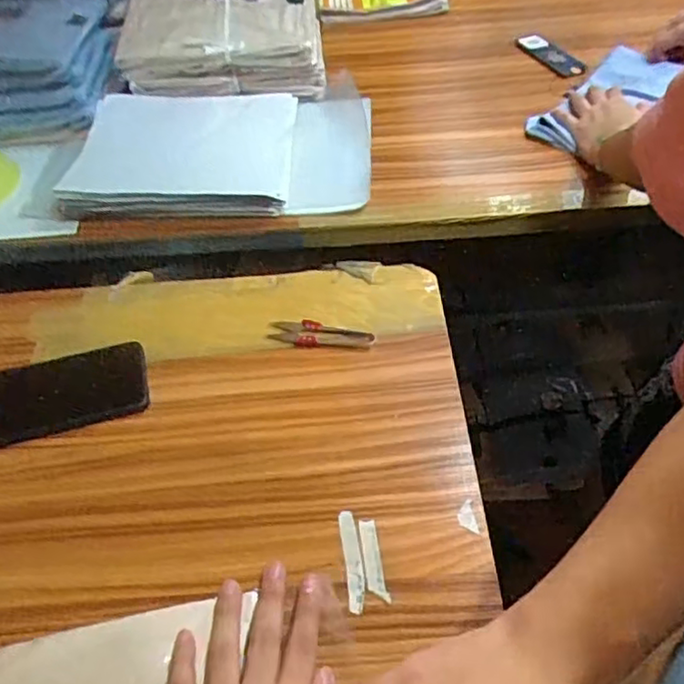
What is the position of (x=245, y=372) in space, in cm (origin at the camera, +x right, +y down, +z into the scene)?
(-8.9, 2.8, 60.1)

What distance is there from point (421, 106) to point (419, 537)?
1.900ft

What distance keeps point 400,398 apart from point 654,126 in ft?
0.96

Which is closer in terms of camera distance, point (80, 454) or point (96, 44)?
point (80, 454)

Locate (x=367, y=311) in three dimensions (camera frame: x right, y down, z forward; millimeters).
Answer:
(24, -30, 639)

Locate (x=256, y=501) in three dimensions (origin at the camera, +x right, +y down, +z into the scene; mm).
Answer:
(-68, 127, 520)

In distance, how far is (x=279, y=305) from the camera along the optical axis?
644mm

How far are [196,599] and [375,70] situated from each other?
71.7cm

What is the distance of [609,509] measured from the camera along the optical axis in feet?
1.19

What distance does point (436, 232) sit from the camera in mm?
740

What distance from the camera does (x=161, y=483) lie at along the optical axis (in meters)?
0.53

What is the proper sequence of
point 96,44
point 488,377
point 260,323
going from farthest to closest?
point 488,377
point 96,44
point 260,323

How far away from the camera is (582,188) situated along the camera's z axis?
730 mm

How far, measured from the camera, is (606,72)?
84.7 centimetres

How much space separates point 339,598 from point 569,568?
0.586 feet

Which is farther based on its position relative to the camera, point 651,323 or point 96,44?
point 651,323

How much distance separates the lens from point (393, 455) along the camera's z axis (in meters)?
0.54

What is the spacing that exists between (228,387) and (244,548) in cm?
15.3

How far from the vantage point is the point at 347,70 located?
0.88 metres

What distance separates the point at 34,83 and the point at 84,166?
0.516ft

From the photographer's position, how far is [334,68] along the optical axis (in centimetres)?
88.3

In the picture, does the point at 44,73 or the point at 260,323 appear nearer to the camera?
the point at 260,323

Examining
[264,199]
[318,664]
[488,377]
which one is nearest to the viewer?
[318,664]
